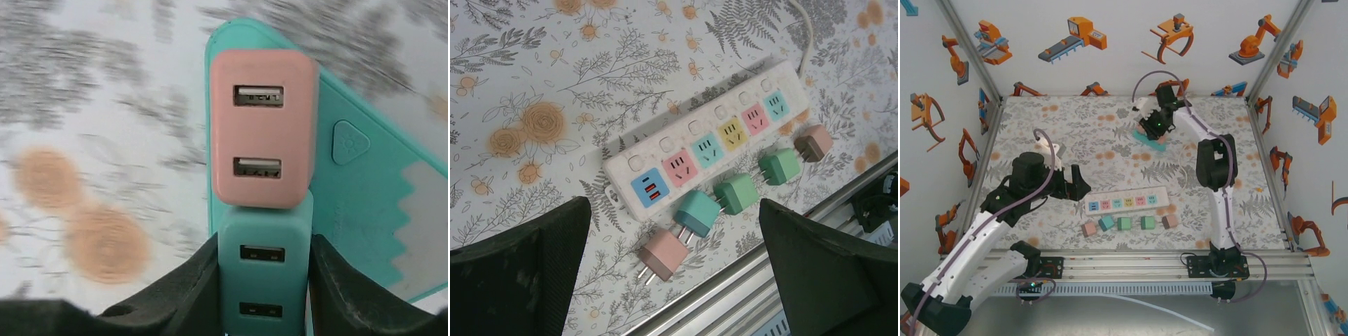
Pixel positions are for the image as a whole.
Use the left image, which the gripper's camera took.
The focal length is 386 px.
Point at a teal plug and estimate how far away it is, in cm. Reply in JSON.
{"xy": [263, 291], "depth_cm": 11.1}
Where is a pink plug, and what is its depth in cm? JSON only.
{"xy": [263, 130], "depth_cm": 9.7}
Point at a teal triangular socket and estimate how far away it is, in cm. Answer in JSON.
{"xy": [389, 203], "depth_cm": 14.1}
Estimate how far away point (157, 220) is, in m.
0.186
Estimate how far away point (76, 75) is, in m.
0.165
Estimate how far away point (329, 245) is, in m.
0.126
